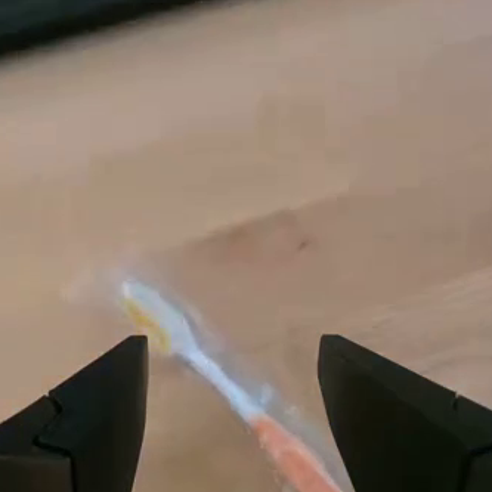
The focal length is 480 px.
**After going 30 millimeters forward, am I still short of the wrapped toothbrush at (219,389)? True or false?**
True

